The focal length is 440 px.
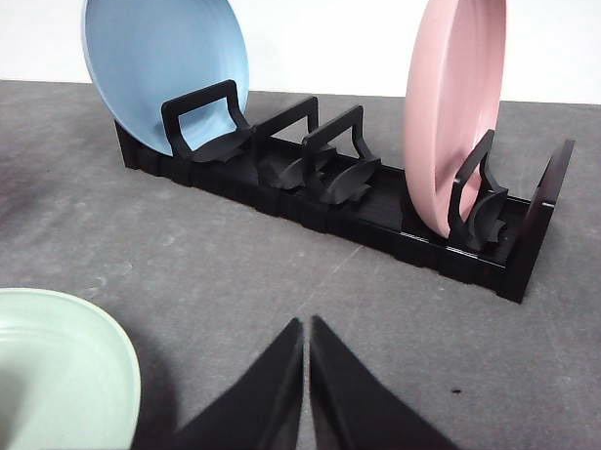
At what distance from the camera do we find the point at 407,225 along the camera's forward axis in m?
0.345

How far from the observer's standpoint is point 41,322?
26.9 centimetres

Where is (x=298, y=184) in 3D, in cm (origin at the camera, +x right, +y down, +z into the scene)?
(-0.2, -3.6, 39.8)

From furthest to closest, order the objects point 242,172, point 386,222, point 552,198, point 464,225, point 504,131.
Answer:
point 504,131 > point 242,172 > point 386,222 > point 464,225 > point 552,198

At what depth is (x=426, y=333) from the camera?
0.281 metres

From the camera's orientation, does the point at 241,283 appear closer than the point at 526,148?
Yes

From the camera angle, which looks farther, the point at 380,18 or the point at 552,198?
the point at 380,18

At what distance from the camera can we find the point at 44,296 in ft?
0.889

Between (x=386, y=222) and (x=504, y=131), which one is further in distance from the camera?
(x=504, y=131)

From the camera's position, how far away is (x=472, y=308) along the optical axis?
299 mm

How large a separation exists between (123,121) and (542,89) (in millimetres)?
585

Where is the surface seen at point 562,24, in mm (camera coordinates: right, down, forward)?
(359, -275, 605)

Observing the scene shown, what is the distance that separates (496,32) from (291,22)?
36.4 cm

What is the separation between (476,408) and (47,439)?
217mm

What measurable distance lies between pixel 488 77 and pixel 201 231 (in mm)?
284

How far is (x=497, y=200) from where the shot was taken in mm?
372

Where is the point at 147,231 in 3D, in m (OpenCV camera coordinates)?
(-0.130, 0.006, 0.377)

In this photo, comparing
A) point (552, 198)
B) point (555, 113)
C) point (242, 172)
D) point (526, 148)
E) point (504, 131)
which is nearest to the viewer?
point (552, 198)

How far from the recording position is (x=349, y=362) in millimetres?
96

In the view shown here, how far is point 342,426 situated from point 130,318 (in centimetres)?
25.0

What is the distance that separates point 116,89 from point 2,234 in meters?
0.159

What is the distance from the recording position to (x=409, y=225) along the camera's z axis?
0.343m

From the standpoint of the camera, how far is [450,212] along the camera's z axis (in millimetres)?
310
